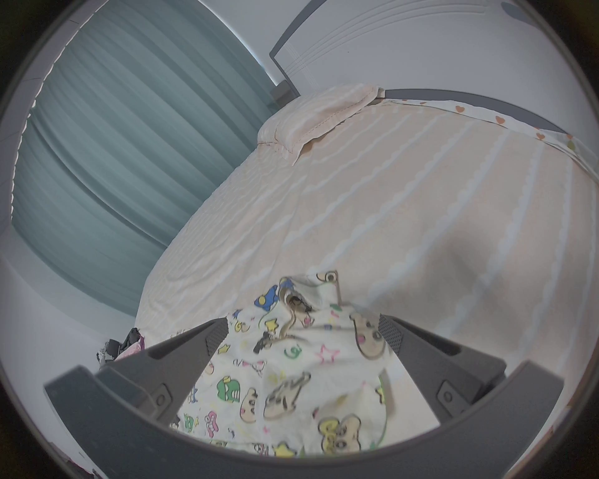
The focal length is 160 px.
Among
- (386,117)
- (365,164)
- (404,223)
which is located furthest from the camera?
(386,117)

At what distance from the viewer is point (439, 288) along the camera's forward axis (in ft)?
0.416

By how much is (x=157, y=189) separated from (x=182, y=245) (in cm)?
76.9

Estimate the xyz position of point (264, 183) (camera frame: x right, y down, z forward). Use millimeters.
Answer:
(-111, -183, 499)

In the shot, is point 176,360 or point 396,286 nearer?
point 176,360

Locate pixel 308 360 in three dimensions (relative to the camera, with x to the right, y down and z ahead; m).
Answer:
(0.009, 0.117, 0.134)

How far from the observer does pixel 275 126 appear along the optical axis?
1.923 ft

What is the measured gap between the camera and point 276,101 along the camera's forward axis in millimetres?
1019

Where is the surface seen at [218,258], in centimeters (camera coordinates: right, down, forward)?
(-21.8, 5.1, 40.8)

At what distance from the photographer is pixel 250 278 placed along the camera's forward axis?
0.958 ft

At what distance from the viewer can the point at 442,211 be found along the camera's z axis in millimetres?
161

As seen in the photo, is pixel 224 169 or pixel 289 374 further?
pixel 224 169

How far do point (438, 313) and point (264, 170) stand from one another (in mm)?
621

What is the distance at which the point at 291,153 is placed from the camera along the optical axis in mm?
471

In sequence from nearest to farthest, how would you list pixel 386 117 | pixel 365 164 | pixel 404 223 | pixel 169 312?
pixel 404 223 < pixel 365 164 < pixel 386 117 < pixel 169 312

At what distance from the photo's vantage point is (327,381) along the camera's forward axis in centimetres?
11.5

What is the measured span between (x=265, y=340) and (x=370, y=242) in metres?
0.181

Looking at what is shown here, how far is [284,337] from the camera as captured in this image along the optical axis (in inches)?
6.36

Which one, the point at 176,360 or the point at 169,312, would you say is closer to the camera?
the point at 176,360

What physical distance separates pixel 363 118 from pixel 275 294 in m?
0.524

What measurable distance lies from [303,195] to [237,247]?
20.0 centimetres

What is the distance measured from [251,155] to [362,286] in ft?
3.320

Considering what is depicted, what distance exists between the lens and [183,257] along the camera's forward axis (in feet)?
2.104
